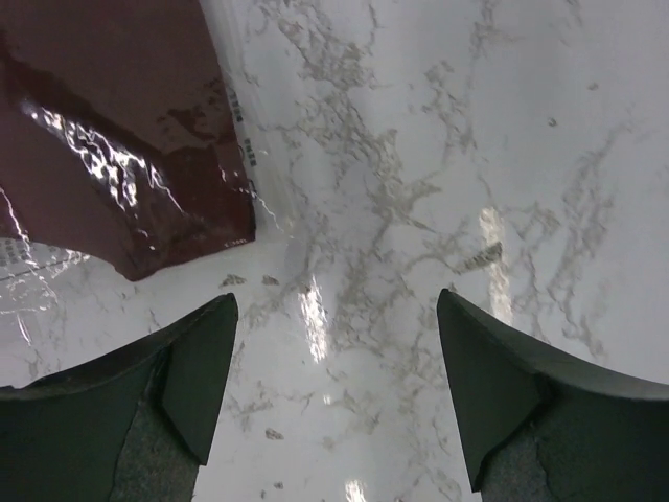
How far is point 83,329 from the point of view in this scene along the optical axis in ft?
0.741

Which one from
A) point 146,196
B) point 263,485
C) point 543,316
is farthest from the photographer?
point 263,485

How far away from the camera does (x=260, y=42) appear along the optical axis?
7.49 inches

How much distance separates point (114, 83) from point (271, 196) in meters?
0.083

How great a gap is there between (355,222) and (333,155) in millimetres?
34

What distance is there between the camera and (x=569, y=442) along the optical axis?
0.064 metres

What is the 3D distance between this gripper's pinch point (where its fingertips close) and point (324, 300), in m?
0.064

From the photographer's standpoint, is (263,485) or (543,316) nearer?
(543,316)

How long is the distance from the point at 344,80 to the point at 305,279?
9.9 cm

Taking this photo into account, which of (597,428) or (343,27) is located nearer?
(597,428)

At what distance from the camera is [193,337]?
0.106 m

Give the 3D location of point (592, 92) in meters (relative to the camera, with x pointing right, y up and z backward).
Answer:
(0.115, 0.073, -0.184)

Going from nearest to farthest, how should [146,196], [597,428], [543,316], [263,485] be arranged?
[597,428] → [146,196] → [543,316] → [263,485]

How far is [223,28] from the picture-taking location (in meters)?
0.190

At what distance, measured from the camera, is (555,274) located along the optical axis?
7.94 inches

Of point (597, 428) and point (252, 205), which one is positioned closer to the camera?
point (597, 428)

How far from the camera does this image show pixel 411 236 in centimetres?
20.3

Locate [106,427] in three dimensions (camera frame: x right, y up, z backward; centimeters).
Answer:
(-3.8, -2.9, -6.6)

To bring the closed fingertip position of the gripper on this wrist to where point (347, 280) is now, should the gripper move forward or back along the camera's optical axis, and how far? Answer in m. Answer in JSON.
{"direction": "forward", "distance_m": 0.061}

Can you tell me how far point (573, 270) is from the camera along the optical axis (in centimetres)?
20.1

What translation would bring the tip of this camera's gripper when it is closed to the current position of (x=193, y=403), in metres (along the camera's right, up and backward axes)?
(-0.036, -0.020, 0.045)

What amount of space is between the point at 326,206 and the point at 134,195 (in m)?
0.089

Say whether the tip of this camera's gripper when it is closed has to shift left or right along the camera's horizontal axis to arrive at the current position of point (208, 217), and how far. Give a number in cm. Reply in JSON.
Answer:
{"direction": "left", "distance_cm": 6.0}

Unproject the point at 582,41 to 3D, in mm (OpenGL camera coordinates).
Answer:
(108, 94, -181)

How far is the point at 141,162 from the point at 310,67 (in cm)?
8.8

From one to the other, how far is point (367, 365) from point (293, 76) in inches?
5.90

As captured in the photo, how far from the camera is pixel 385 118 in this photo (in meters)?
0.193
